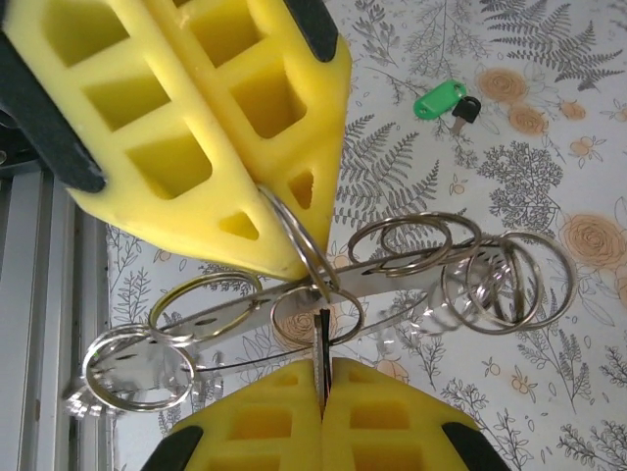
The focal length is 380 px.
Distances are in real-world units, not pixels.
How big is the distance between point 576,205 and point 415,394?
0.820 ft

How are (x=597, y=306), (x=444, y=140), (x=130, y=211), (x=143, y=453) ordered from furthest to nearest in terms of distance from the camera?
(x=444, y=140), (x=597, y=306), (x=143, y=453), (x=130, y=211)

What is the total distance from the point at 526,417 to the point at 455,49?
294 millimetres

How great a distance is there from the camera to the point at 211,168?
0.222 feet

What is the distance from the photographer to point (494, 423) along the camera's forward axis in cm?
19.8

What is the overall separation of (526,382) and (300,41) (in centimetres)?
21.7

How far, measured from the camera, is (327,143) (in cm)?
6.7

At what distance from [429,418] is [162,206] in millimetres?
56

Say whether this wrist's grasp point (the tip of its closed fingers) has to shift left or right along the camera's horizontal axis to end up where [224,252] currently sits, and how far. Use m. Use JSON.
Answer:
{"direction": "left", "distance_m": 0.016}

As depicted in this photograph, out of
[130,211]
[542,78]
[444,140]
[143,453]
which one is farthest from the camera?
[542,78]

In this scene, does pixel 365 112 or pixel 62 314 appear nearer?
pixel 62 314

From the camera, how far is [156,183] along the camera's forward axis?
0.209ft

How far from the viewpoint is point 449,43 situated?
339 mm

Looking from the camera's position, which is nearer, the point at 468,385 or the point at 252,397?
the point at 252,397

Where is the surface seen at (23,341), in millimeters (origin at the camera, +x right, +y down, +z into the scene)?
(-174, 63, 224)

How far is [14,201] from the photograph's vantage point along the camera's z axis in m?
0.270

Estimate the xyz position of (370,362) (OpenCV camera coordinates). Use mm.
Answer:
(30, 71, 214)

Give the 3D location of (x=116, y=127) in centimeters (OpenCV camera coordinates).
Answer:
(-3.2, -1.7, 6.1)

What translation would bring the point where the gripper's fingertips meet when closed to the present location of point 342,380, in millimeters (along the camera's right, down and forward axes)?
(4, -5, -14)

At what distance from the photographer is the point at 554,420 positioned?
0.198m

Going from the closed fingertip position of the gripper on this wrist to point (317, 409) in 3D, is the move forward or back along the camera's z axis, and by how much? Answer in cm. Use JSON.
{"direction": "back", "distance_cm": 2.5}

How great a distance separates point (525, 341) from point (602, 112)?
206 millimetres

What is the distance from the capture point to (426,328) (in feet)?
0.728

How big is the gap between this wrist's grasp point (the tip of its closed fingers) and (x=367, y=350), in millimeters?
130

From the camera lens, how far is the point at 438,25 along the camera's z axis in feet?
1.155

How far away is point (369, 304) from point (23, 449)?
0.200m
